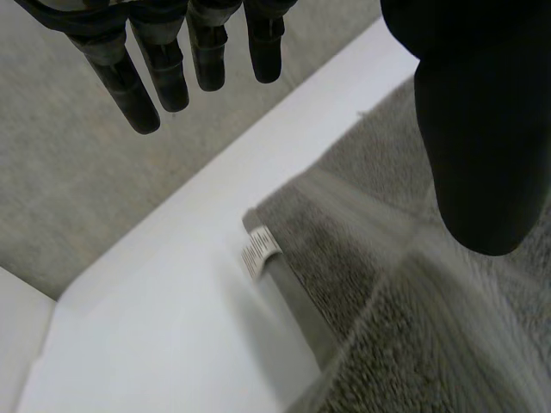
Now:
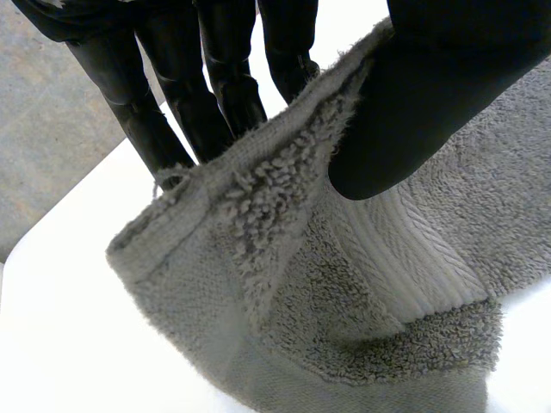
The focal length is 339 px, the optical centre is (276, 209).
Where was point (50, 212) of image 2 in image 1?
[102, 256]
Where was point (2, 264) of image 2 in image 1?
[54, 301]
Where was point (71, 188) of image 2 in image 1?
[123, 235]
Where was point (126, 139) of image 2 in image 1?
[176, 192]
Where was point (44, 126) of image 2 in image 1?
[106, 179]
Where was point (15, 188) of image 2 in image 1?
[75, 232]
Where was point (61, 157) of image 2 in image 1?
[118, 206]
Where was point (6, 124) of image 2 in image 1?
[76, 176]
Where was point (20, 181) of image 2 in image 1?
[80, 227]
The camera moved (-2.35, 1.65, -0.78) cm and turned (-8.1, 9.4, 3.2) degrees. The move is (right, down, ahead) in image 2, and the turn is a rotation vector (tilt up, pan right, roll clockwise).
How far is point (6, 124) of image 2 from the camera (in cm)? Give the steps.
Match in image 1: (76, 176)
Lens distortion: small
With the camera's turn undone = (76, 176) rotated by (8.1, -9.4, -3.2) degrees = (-17, 134)
Shift in x = -17 - 6 = -23 px
Pixels from centre = -17 - 276 = -293 px
Depth = (focal length * move right - pixels from centre * move ahead) / shift = (339 * (-2.35) - (-293) * (-0.78)) / (-23) = (-796.65 - 228.54) / (-23) = -1025.19 / (-23) = 44.6 cm
